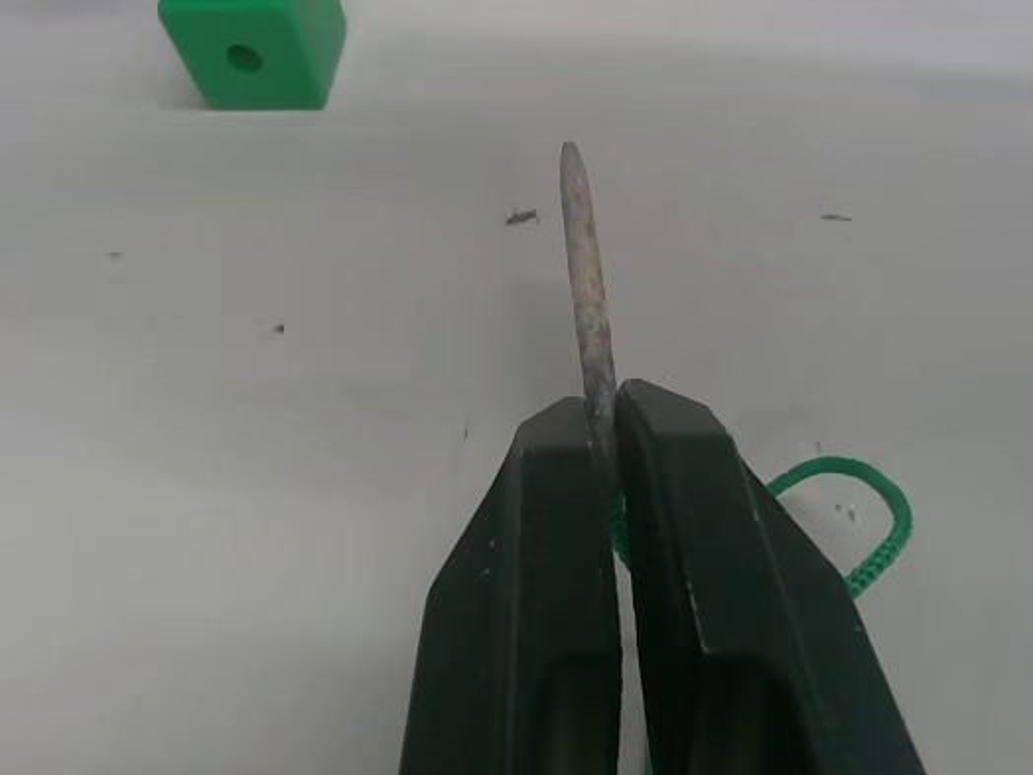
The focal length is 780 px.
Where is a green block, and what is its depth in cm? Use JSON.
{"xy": [253, 20], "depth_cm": 15.7}
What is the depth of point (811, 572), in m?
0.07
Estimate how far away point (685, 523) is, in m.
0.07
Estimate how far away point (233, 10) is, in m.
0.16
